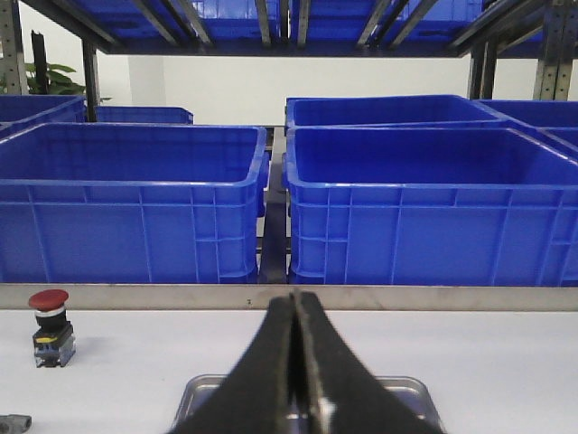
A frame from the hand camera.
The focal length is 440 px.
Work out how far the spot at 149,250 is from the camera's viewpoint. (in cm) 59.1 centimeters or so.
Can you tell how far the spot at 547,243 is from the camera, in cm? Estimated at 58.3 centimeters.
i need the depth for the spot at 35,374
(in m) I'd estimate 0.467 meters.
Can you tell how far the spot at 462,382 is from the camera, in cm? The camera is 46.2 centimeters from the spot at 462,382.
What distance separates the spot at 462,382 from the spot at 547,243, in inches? Best guess: 9.4 inches.
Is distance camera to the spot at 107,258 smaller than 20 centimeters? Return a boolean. False
